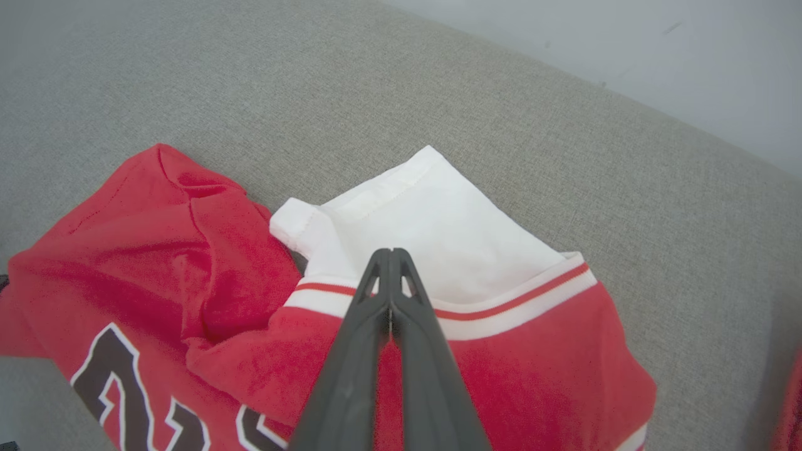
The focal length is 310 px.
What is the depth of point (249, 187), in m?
0.198
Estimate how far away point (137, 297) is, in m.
0.144
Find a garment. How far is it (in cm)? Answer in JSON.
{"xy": [561, 387], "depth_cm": 11.9}
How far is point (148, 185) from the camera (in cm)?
18.0
